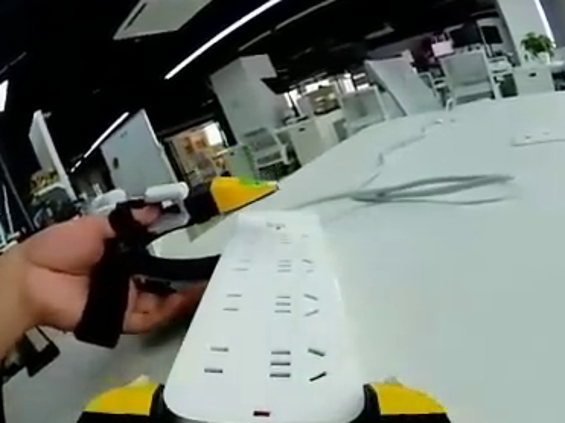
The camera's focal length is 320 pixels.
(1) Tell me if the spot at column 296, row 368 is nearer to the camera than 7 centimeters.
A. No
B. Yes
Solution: A
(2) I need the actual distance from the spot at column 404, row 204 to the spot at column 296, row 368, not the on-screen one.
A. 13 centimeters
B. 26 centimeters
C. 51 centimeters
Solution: B
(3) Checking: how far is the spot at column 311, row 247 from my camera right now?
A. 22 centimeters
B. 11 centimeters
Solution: A
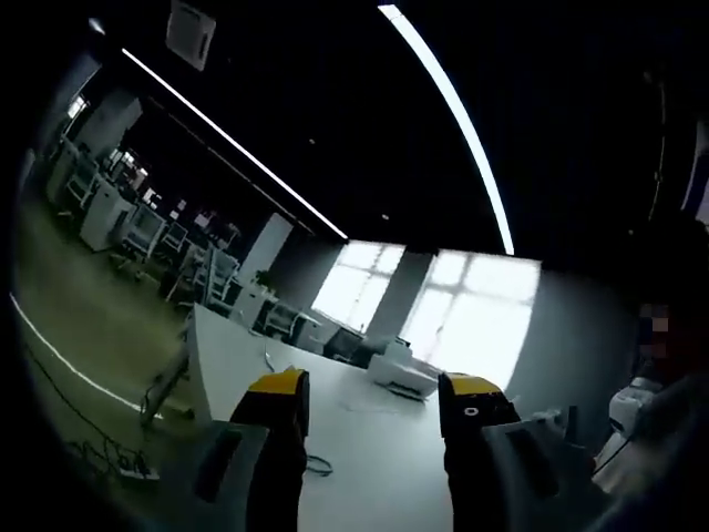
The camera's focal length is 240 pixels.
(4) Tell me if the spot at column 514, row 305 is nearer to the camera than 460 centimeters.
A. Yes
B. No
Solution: A
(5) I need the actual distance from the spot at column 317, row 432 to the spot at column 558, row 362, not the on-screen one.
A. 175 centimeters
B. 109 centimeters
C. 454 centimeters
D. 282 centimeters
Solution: D
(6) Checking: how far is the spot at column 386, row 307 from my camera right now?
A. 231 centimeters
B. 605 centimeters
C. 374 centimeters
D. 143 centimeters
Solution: C
